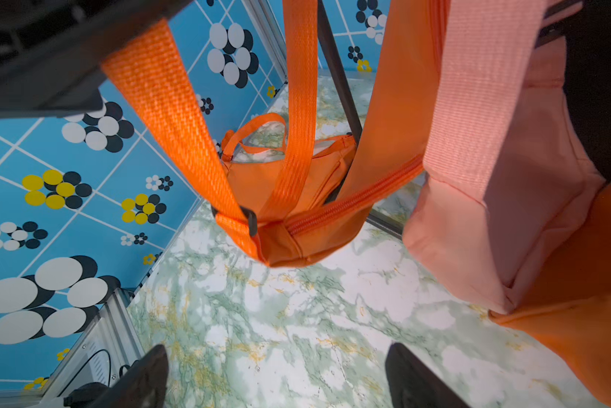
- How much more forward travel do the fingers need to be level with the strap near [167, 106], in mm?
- roughly 30 mm
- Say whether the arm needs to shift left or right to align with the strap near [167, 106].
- left
